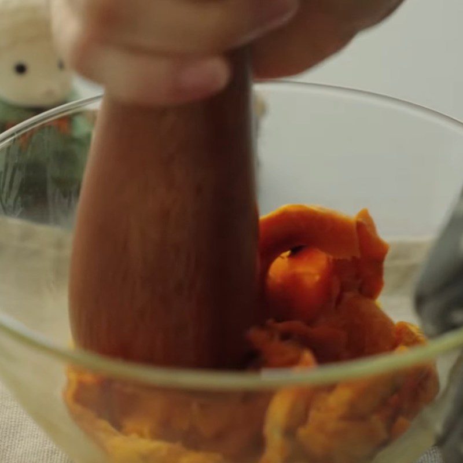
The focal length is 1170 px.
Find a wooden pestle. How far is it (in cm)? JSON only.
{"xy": [169, 232], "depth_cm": 32.3}
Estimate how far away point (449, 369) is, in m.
0.323
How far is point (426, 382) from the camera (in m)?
0.318
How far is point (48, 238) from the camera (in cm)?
41.7
